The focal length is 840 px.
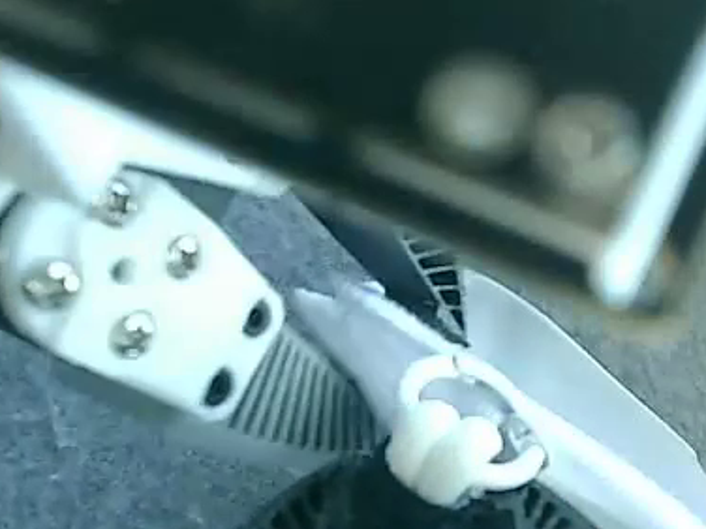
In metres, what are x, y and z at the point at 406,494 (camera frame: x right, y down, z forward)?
(0.007, 0.031, 0.113)

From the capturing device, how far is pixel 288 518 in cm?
10.8

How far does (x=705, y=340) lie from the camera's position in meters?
0.402

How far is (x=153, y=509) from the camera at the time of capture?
244mm

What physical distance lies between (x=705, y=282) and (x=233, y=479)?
28.6 cm

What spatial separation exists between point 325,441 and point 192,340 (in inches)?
1.50

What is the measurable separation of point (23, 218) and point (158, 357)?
29 mm

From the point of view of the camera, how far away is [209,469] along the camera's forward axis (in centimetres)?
25.7

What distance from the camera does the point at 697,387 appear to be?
379mm

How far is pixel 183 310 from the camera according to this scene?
12.1 centimetres

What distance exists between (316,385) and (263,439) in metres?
0.014

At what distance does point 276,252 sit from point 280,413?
17.3cm

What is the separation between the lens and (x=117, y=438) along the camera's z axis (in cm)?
25.2

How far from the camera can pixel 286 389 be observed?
147mm

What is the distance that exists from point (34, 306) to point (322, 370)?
60 millimetres

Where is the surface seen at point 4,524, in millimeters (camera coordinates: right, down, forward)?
(-88, 66, 227)

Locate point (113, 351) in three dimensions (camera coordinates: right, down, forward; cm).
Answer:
(-3.0, 1.1, 11.3)

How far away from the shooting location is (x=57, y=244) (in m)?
0.102
